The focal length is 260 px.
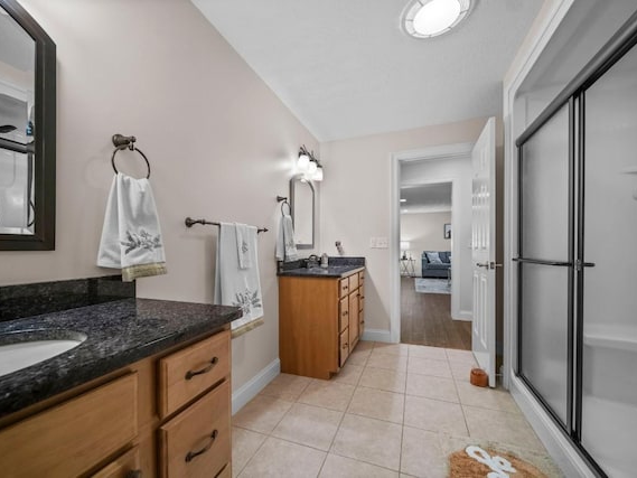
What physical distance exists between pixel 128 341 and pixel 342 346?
1.79 metres

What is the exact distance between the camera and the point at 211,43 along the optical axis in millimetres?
1523

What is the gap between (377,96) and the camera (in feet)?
7.35

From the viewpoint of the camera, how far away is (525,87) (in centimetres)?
183

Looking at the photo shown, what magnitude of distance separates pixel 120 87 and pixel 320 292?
1.66 metres

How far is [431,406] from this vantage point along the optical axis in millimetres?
1697

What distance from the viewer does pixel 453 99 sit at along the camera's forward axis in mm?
2280

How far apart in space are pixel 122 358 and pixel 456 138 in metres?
3.08

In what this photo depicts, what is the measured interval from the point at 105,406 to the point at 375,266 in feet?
8.66

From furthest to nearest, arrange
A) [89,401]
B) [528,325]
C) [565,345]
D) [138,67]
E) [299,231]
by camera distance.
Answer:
[299,231] → [528,325] → [565,345] → [138,67] → [89,401]

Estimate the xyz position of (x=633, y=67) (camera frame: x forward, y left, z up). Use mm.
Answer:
(1508, -1788, 973)

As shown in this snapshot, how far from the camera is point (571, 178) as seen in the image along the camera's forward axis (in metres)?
1.31

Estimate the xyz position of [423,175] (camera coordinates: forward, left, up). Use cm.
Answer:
(385, -153, 93)

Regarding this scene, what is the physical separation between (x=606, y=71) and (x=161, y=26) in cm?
198

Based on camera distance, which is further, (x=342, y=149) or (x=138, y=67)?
(x=342, y=149)

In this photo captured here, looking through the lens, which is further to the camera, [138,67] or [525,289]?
[525,289]

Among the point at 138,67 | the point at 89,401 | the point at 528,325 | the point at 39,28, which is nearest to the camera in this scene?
the point at 89,401

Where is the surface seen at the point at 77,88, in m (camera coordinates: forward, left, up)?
(0.92, 0.84, 0.52)

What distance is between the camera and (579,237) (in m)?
1.26

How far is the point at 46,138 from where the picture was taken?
32.6 inches

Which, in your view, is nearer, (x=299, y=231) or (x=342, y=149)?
(x=299, y=231)

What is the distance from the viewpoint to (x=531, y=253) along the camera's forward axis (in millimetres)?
1788

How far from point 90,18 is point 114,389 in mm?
1264
